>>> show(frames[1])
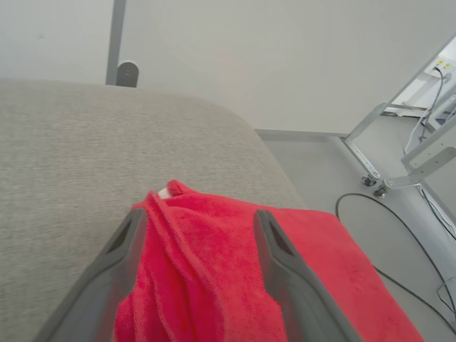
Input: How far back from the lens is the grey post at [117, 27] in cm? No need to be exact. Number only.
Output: 41
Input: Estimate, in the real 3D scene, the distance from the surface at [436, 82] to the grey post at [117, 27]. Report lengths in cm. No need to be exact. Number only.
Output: 163
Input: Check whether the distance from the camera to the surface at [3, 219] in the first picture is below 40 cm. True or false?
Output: true
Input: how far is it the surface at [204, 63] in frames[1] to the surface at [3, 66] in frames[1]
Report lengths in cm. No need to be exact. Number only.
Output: 34
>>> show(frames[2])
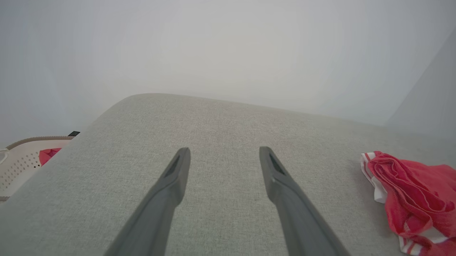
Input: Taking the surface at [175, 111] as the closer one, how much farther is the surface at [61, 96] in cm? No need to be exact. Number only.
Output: 33
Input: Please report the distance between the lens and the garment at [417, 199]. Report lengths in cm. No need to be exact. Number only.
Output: 20
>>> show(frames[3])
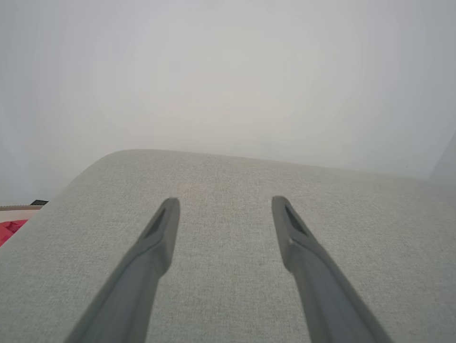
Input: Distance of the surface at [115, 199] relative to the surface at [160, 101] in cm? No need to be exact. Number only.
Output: 40
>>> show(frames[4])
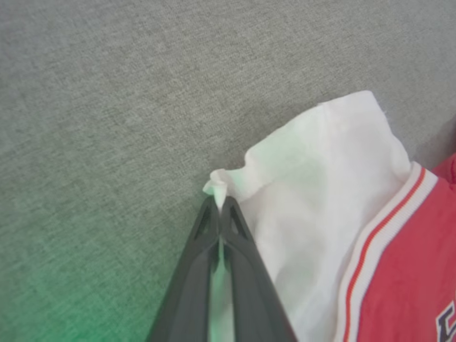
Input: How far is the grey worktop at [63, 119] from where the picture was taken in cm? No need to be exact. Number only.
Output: 10
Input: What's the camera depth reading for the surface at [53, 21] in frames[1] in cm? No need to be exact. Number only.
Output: 36
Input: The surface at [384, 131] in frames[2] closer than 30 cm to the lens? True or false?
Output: false
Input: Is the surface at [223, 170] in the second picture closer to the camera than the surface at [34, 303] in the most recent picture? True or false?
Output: false
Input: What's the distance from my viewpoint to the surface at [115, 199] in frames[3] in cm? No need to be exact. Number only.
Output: 36
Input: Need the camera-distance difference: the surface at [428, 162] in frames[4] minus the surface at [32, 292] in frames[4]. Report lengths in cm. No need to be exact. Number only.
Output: 8
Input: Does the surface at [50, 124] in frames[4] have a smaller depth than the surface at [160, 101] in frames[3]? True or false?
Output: true
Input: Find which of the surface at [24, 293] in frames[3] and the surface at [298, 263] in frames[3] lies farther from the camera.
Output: surface at [24, 293] in frames[3]
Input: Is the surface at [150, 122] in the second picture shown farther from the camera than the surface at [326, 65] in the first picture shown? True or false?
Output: false
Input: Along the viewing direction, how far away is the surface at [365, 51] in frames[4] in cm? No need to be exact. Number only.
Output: 16
